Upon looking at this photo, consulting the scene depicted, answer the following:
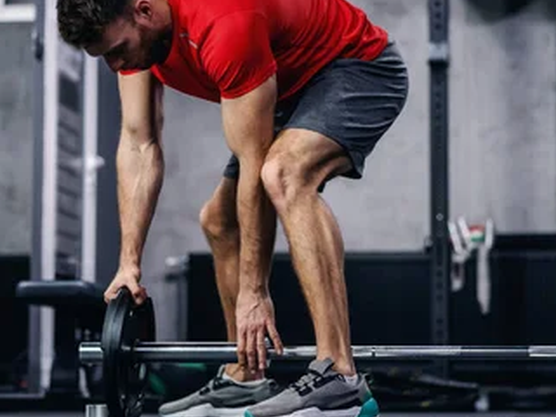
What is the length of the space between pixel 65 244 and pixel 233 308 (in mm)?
2398

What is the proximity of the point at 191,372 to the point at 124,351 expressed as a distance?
6.95 feet

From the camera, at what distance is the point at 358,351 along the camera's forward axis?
2808 millimetres

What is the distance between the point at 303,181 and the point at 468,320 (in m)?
3.13

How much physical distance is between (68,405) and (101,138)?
5.80 ft

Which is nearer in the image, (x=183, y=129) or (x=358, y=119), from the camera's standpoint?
(x=358, y=119)

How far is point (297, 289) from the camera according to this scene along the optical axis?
550 cm

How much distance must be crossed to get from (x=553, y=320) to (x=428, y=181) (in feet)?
3.07

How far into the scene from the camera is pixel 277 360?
104 inches

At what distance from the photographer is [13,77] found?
17.8 ft

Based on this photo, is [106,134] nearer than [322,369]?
No

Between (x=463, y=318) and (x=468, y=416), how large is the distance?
169 centimetres

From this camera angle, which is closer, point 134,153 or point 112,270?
point 134,153

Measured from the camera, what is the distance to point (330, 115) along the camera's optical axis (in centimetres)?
262

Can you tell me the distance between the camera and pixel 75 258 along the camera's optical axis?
534 cm

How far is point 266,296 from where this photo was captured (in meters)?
2.50

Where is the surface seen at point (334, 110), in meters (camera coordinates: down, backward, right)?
(-0.20, -2.62, 0.11)

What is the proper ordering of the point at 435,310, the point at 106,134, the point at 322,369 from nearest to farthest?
1. the point at 322,369
2. the point at 435,310
3. the point at 106,134

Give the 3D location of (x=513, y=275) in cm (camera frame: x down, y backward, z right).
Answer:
(28, -556, 99)

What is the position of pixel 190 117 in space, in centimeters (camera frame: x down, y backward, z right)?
(-43, -627, -42)

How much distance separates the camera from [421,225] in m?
6.08

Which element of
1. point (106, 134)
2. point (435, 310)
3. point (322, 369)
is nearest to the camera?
point (322, 369)

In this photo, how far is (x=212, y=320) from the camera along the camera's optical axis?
18.1 feet
